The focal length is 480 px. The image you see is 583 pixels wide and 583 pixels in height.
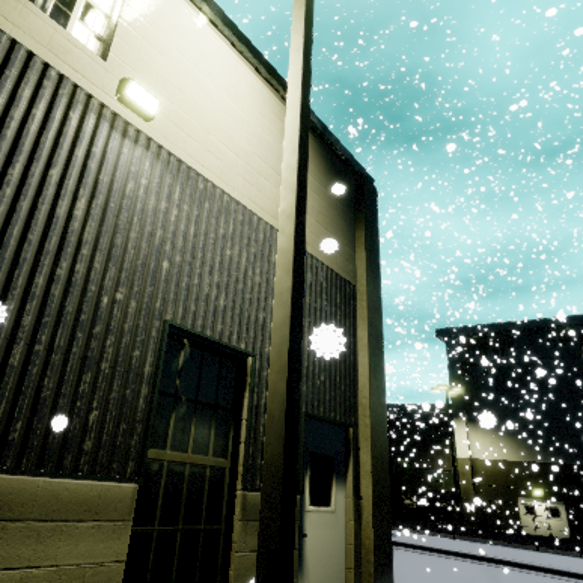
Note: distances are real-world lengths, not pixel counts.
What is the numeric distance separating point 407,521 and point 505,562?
1736cm

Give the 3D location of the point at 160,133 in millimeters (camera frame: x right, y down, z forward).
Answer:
(-1553, -1879, 5355)

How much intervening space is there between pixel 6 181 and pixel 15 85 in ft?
3.05

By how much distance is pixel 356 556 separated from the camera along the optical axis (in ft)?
25.3

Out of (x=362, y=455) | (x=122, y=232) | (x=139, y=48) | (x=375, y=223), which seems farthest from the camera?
(x=375, y=223)

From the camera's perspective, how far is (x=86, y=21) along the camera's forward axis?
4793 mm

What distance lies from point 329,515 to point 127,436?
406cm

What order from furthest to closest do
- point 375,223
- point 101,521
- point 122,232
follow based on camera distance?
point 375,223 → point 122,232 → point 101,521

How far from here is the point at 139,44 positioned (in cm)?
524

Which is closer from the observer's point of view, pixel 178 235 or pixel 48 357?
pixel 48 357

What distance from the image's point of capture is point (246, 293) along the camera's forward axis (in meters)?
6.35

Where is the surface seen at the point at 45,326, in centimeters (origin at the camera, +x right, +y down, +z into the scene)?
(-207, 27, 393)

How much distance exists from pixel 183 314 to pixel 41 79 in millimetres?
2771

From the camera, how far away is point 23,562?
11.9 feet

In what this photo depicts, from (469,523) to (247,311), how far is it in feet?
137

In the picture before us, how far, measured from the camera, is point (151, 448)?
4.93 metres

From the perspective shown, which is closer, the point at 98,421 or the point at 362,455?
the point at 98,421

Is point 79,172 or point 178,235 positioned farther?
point 178,235

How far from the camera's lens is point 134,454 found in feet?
15.0

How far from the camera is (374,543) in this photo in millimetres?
7844

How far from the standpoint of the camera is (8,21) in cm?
387

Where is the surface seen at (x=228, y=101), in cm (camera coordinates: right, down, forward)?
(-93, -277, 661)

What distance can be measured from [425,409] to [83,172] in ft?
17.5
